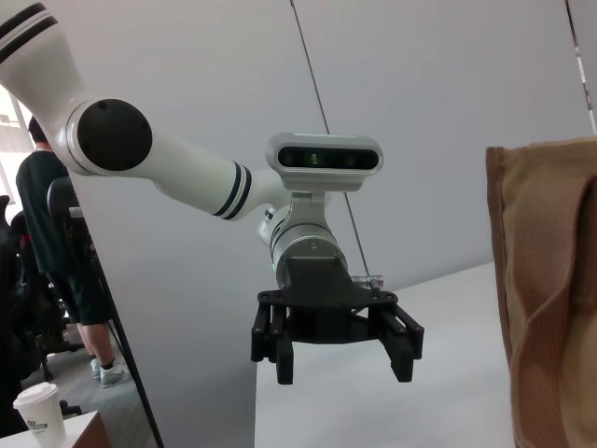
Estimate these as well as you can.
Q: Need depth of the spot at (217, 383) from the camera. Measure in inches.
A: Around 35.2 in
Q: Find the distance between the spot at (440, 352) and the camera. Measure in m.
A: Around 0.601 m
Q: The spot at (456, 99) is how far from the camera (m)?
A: Around 0.853 m
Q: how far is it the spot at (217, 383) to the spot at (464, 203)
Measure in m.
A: Around 0.477 m
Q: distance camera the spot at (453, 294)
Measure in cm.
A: Around 77.7 cm
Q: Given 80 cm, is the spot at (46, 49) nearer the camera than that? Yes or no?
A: Yes
